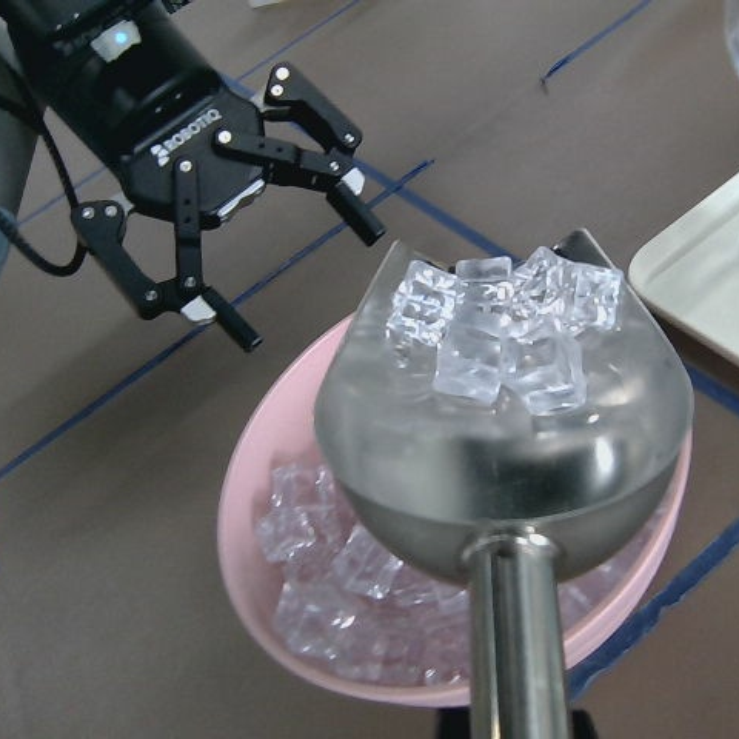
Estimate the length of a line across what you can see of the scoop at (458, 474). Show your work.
Real span ≈ 8.3 cm
Opposite edges: (315, 418), (627, 541)
Span in the image = √((627 − 315)² + (541 − 418)²) = 335 px
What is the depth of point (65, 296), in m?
0.682
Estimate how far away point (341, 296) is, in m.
0.538
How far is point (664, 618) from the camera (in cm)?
31.2
